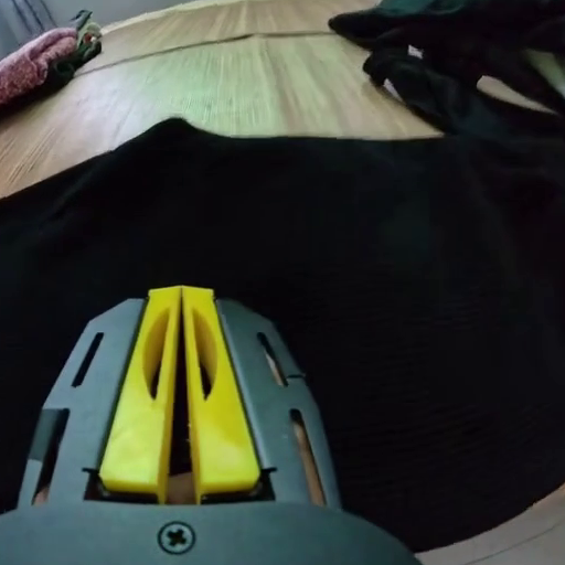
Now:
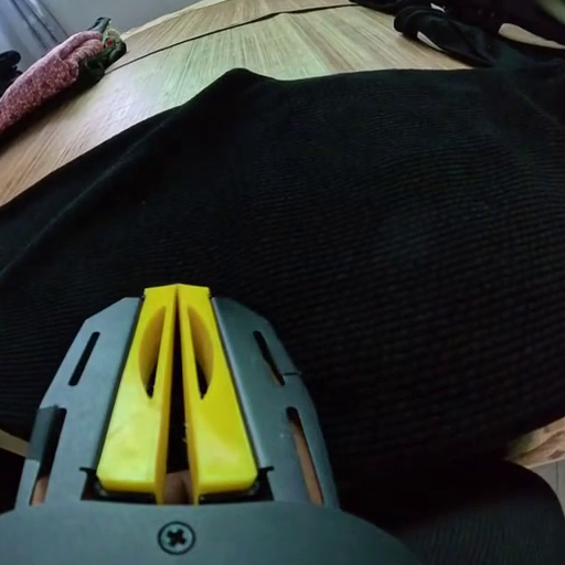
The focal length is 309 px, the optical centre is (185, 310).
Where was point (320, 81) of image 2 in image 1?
[257, 142]
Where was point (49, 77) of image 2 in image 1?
[16, 77]
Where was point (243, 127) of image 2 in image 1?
[168, 191]
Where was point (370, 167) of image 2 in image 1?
[268, 264]
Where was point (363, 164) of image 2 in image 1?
[262, 260]
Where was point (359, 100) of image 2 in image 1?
[286, 174]
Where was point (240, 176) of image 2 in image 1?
[151, 252]
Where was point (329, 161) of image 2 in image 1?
[232, 251]
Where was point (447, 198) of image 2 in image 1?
[331, 311]
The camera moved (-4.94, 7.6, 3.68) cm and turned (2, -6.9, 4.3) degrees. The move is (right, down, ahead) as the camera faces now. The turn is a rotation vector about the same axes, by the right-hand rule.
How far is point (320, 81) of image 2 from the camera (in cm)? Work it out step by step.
In image 1: (257, 142)
Lens distortion: too large to triangulate
Estimated depth ≈ 28.6 cm
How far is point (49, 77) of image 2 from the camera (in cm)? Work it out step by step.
In image 1: (16, 77)
Lens distortion: too large to triangulate
Estimated depth ≈ 75.3 cm
